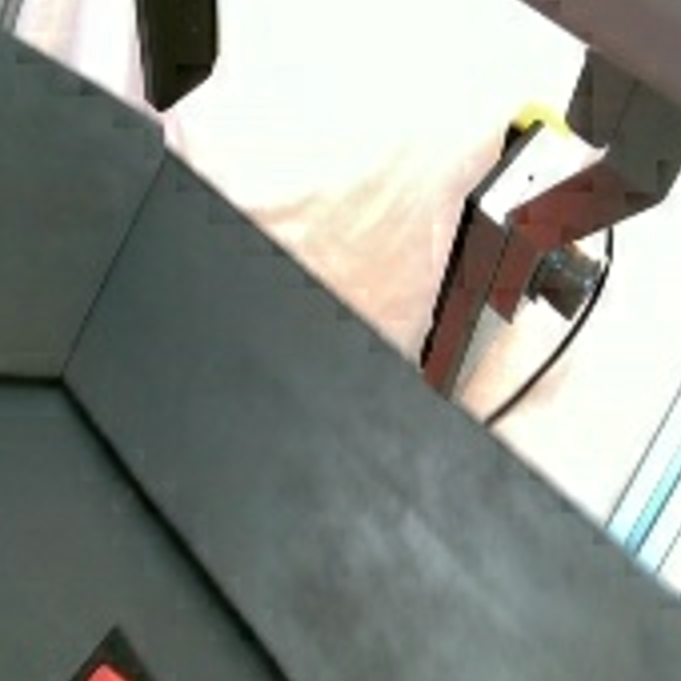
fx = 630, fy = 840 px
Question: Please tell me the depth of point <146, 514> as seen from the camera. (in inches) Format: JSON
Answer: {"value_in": 16.7}

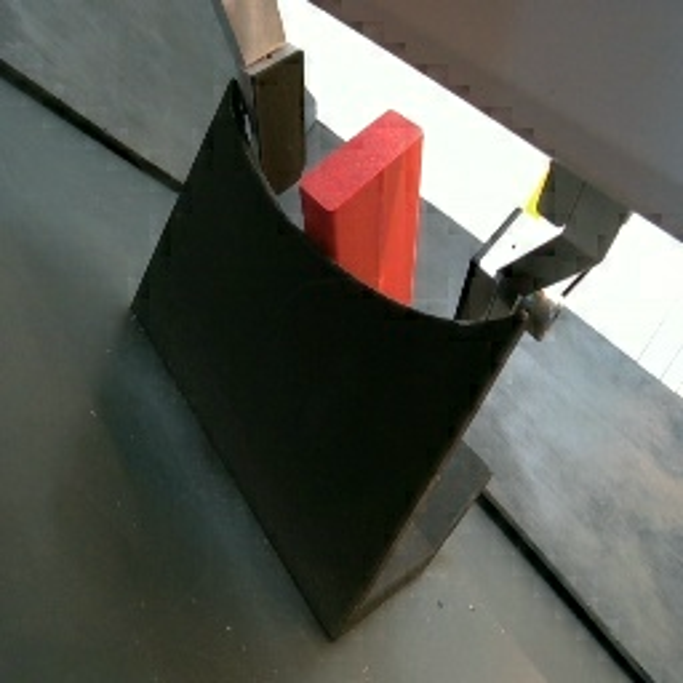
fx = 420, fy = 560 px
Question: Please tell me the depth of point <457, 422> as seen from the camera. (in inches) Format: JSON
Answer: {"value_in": 3.8}

